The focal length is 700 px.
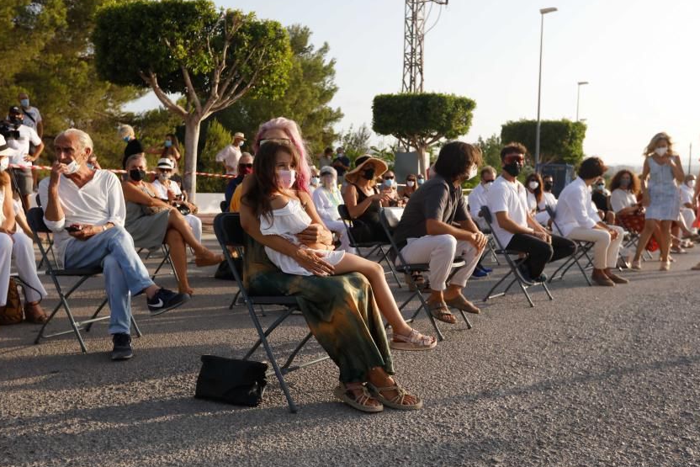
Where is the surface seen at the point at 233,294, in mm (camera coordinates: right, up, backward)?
(-1207, -627, -7221)

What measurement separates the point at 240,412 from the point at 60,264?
2.53 m

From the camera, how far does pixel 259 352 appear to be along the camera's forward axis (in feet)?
15.5

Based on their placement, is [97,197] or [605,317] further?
[605,317]

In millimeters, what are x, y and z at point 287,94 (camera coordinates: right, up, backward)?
(-3317, 7340, -36913)

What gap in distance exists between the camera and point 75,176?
5.26 metres

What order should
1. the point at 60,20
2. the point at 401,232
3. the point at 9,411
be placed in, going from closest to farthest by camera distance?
the point at 9,411
the point at 401,232
the point at 60,20

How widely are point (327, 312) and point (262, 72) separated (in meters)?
15.4

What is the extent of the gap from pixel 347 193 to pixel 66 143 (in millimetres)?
3442

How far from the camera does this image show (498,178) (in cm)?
702

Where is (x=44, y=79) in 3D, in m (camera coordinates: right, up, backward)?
(-9.27, 4.66, -20.97)

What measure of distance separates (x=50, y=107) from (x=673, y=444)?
2140 cm

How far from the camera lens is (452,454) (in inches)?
119

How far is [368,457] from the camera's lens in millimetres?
2968

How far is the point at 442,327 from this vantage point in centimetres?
567

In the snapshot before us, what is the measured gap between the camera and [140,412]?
3.48m

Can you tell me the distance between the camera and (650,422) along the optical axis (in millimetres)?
3472

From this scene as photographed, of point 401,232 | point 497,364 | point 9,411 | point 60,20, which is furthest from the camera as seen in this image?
point 60,20

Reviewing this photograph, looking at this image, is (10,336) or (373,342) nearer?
(373,342)

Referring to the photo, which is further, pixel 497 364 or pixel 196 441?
pixel 497 364

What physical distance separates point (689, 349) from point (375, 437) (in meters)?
2.95

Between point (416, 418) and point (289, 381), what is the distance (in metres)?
0.92

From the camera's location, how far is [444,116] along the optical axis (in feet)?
110
